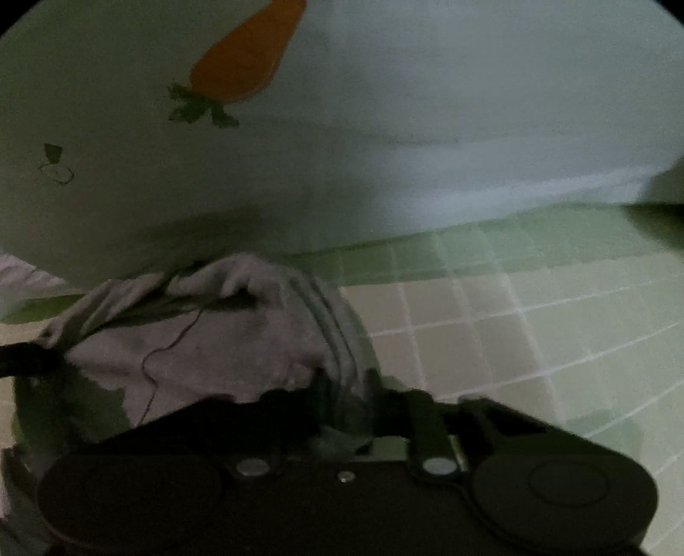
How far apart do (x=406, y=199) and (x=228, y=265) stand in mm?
125

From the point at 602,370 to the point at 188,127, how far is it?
268 millimetres

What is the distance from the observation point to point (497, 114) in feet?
0.476

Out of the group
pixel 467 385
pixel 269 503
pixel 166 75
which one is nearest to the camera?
pixel 269 503

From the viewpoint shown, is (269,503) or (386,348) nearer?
(269,503)

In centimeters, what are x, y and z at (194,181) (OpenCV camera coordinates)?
(-8.7, -6.6, 15.6)

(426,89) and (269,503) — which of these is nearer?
(269,503)

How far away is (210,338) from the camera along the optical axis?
0.161 metres

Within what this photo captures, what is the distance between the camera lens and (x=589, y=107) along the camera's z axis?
0.443 feet

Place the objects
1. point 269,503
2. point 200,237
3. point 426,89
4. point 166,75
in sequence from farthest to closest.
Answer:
point 200,237
point 426,89
point 166,75
point 269,503

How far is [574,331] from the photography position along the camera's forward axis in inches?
6.63

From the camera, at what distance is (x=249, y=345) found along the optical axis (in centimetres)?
15.6

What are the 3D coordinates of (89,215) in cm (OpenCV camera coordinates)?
(-17.5, -5.6, 15.6)

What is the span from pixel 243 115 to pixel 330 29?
5.7 cm

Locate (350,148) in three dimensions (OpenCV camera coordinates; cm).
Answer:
(0.1, -8.2, 16.0)

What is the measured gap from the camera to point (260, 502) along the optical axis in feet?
0.152

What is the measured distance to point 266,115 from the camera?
0.425ft

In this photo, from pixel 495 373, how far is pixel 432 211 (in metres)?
0.125

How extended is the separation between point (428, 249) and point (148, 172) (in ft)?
0.625

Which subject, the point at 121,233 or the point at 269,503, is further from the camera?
the point at 121,233

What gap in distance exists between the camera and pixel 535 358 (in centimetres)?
16.1

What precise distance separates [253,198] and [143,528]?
6.96 inches

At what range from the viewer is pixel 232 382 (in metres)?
0.146
